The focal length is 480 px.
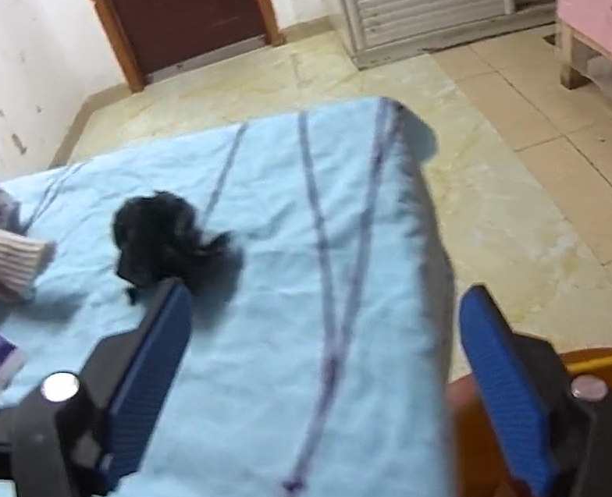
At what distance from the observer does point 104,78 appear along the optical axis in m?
2.45

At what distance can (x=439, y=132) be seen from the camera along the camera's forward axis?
5.019 ft

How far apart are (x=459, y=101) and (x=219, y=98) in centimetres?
111.5

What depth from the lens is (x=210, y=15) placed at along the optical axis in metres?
2.32

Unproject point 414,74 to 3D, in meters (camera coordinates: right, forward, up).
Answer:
(0.445, 1.835, 0.703)

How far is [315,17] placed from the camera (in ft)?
7.81

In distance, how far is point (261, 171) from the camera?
285 millimetres

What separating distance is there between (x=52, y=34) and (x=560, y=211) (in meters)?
2.56

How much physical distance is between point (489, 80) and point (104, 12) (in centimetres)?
194.8

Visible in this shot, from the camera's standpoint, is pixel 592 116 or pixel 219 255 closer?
pixel 219 255

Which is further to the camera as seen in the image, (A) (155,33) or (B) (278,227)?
(A) (155,33)

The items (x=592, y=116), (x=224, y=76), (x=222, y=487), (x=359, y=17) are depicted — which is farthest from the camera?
(x=224, y=76)

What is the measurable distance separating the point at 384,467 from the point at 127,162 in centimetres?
27.8

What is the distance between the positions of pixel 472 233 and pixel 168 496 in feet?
3.78

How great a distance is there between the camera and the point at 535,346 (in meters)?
0.09

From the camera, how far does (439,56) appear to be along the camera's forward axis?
1.89 metres

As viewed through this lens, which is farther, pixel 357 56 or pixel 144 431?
pixel 357 56

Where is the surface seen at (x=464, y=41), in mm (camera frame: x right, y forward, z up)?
(705, 1912, 904)

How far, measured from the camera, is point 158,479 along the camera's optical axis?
6.55 inches

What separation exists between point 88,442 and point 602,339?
3.494 feet

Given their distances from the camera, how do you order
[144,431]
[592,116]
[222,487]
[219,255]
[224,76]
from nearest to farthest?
1. [144,431]
2. [222,487]
3. [219,255]
4. [592,116]
5. [224,76]

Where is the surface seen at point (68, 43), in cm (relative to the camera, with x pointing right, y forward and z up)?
(-133.9, 225.5, 108.6)

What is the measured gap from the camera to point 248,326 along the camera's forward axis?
210mm
